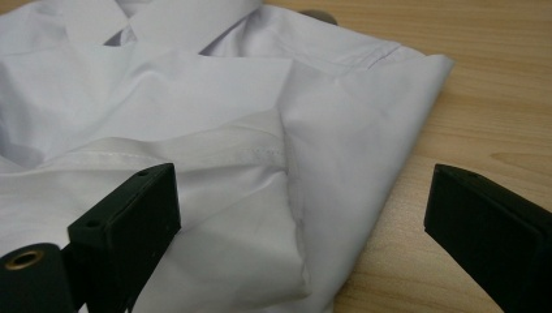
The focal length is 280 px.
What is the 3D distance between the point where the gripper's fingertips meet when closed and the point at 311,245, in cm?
4.0

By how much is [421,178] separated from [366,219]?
0.048 m

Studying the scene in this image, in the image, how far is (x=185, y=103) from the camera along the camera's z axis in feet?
0.616

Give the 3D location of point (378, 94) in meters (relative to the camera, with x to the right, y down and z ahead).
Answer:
(0.059, -0.035, 0.162)

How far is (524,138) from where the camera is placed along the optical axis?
0.512 ft

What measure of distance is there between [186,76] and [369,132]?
0.127 metres

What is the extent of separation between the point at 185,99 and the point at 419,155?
0.150 metres

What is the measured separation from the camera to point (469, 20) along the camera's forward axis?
8.03 inches

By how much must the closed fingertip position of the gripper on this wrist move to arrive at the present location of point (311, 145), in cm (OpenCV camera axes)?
(1.1, -1.3, 4.6)

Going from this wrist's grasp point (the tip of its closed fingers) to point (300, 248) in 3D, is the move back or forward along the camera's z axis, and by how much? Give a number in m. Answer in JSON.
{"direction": "back", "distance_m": 0.023}

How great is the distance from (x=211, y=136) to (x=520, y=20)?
0.226 meters

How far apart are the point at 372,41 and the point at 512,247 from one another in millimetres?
173

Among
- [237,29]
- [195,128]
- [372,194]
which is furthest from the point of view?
[237,29]

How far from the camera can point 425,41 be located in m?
0.202

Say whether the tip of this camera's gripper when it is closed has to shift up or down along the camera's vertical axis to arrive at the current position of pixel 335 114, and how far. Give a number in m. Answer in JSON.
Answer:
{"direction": "up", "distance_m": 0.031}

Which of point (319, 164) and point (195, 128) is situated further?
point (195, 128)

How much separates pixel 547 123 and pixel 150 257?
20.8cm

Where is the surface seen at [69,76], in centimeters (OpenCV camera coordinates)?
(-15.9, -6.2, 21.6)

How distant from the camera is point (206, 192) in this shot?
0.357 feet

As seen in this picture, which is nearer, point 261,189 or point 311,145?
point 261,189

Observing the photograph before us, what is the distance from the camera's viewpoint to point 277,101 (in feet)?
0.563

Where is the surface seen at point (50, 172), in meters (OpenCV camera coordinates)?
(-0.084, 0.006, 0.105)

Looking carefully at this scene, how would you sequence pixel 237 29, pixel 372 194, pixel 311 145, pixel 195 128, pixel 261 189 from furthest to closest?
pixel 237 29
pixel 195 128
pixel 311 145
pixel 372 194
pixel 261 189

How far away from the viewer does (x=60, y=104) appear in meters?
0.211

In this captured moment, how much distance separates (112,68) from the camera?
0.696ft

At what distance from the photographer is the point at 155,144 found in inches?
5.03

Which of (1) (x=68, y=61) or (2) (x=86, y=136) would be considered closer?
(2) (x=86, y=136)
